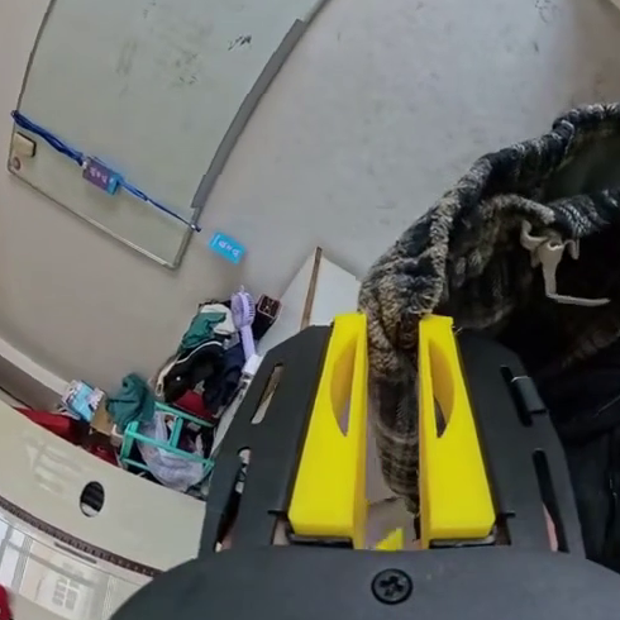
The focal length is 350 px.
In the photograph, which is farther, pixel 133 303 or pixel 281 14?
pixel 133 303

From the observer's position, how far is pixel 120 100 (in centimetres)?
97.6

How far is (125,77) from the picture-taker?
36.54 inches

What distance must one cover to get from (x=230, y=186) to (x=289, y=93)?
359 mm

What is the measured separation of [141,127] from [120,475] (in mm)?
1757

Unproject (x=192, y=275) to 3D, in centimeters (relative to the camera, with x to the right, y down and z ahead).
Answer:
(-46.9, -13.5, 139.6)

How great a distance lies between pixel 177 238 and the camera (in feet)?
4.202

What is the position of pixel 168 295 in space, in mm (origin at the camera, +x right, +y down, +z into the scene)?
(-601, -60, 1472)

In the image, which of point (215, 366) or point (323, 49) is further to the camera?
point (215, 366)

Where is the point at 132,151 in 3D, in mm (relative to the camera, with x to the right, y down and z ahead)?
(-623, -516, 1080)

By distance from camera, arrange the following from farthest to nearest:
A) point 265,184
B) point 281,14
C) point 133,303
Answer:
point 133,303, point 265,184, point 281,14

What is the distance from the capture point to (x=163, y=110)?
0.988 meters

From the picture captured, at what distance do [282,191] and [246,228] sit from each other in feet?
0.633

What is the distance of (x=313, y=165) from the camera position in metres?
1.080

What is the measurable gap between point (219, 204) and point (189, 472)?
4.702 feet

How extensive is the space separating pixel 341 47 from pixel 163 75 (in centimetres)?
53.7

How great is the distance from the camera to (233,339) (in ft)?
4.121

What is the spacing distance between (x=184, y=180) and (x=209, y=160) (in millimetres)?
118

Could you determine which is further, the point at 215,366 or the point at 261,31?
the point at 215,366

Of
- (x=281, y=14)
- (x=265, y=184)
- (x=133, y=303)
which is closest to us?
(x=281, y=14)

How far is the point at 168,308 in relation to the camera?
1517mm

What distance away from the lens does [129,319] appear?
1.593 meters

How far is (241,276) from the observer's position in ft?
4.501
